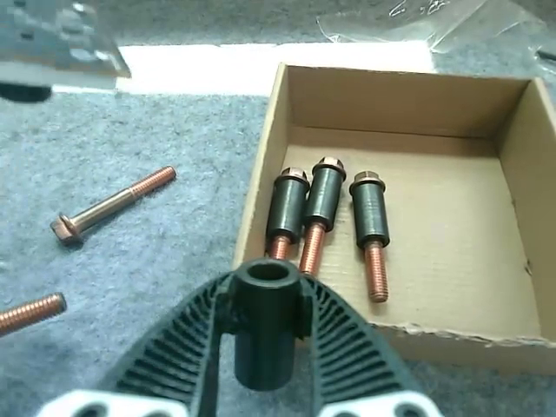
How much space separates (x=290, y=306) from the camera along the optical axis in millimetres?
115

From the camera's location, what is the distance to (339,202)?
23.6 cm

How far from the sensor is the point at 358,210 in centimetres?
21.8

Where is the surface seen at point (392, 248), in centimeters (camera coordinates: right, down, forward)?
(5.8, 2.2, 21.8)

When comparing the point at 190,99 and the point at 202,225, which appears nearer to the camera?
the point at 202,225

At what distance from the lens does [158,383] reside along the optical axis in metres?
0.080

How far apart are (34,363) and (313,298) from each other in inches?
6.12

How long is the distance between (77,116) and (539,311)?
315 millimetres

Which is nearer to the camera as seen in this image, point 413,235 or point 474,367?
point 474,367

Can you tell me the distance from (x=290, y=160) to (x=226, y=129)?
5.5 centimetres

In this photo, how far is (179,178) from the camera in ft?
0.823

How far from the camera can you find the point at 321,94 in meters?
0.249

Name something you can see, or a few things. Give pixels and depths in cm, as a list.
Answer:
- cardboard box (270, 148): 20.6 cm
- black sleeve (262, 326): 11.4 cm
- carpet nearby (114, 204): 22.9 cm

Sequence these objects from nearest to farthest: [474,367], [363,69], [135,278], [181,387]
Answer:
[181,387] → [474,367] → [135,278] → [363,69]

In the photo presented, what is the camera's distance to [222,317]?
0.358 feet

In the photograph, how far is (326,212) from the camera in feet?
0.701

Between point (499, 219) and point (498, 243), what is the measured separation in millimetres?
17

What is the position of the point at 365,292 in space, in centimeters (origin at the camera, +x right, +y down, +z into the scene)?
(4.0, 4.3, 20.3)
